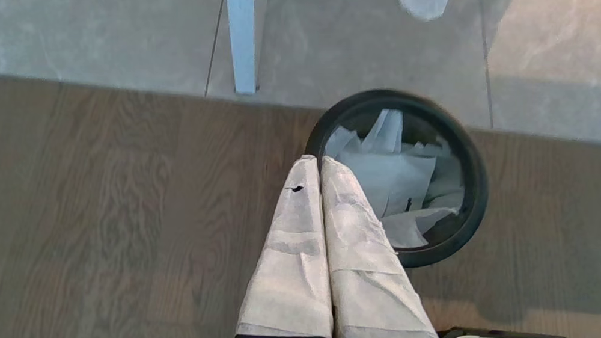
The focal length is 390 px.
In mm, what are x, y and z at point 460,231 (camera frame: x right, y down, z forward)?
(166, 66, 414)

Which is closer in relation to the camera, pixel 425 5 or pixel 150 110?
pixel 150 110

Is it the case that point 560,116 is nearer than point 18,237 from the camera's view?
No

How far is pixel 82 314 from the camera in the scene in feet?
2.113

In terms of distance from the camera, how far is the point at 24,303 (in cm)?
64.0

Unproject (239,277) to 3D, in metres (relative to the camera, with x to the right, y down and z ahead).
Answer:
(-0.113, 0.198, 0.695)

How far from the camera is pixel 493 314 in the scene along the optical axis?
0.724 m

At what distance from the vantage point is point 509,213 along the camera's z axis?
2.611ft

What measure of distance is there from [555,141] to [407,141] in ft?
1.787

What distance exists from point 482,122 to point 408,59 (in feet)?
0.691

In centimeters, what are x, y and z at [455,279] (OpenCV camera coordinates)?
(29.0, 21.0, 73.8)

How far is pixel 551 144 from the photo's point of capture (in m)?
0.860

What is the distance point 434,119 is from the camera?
47.8 cm

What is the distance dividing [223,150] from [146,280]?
0.931 ft

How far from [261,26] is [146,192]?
41.2 cm

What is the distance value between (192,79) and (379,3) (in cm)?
47.4

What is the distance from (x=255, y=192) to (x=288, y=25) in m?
0.399

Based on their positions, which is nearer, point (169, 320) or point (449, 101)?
point (169, 320)

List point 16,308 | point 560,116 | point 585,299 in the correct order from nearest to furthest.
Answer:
point 16,308 < point 585,299 < point 560,116

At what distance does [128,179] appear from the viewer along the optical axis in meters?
0.733

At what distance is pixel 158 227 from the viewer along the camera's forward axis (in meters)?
0.708

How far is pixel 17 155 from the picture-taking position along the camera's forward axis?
0.725 meters

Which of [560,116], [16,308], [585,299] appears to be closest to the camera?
[16,308]
